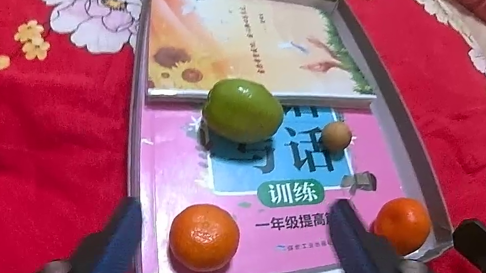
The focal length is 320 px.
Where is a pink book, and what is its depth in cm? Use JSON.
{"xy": [181, 174], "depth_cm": 20.9}
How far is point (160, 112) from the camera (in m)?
0.23
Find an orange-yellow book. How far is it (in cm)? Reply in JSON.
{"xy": [240, 33], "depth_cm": 29.6}
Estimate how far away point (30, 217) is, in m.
0.17
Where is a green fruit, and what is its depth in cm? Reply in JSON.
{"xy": [244, 110], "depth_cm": 20.8}
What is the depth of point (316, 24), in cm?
33.8
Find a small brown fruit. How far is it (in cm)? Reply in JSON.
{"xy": [335, 134], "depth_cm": 23.9}
